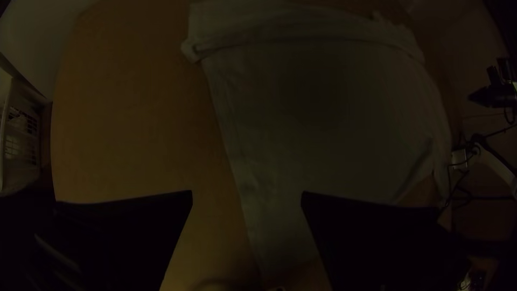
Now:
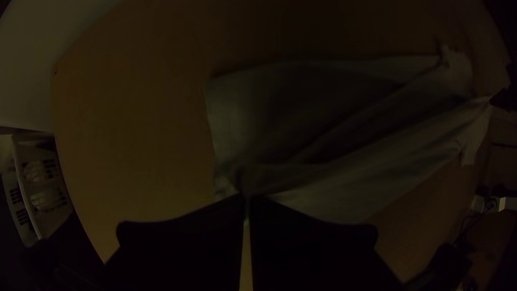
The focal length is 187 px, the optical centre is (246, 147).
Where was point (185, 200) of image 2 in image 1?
[155, 68]
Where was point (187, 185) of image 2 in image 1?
[161, 58]
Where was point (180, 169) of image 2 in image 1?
[160, 49]
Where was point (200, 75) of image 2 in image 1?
[189, 9]
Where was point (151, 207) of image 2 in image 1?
[125, 78]
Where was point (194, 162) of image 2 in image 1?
[171, 45]
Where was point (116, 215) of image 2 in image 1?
[90, 94]
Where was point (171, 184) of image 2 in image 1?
[149, 59]
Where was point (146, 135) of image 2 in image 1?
[143, 35]
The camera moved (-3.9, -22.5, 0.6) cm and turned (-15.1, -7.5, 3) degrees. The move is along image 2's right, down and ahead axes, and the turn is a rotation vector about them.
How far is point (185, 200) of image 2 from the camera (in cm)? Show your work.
Match in image 1: (155, 68)
Lens distortion: too large to triangulate
Depth by eye: about 20.0 cm
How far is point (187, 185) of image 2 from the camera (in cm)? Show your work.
Match in image 1: (161, 58)
Lens distortion: too large to triangulate
Depth by eye: about 19.8 cm
